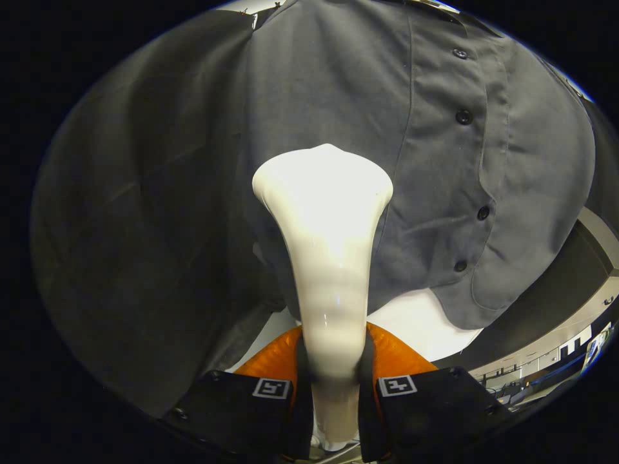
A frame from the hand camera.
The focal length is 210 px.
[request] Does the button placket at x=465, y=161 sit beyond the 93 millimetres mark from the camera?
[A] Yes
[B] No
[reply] [A]
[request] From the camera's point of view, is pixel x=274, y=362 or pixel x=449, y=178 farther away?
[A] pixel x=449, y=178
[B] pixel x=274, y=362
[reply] [A]
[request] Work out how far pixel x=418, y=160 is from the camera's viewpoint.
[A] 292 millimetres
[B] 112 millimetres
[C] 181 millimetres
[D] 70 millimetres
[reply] [C]
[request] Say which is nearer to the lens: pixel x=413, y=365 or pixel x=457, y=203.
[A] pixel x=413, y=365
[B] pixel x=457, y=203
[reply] [A]
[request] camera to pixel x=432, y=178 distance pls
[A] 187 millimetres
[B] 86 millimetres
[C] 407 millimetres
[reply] [A]
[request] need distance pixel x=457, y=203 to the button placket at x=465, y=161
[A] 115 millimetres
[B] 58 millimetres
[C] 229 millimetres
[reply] [B]
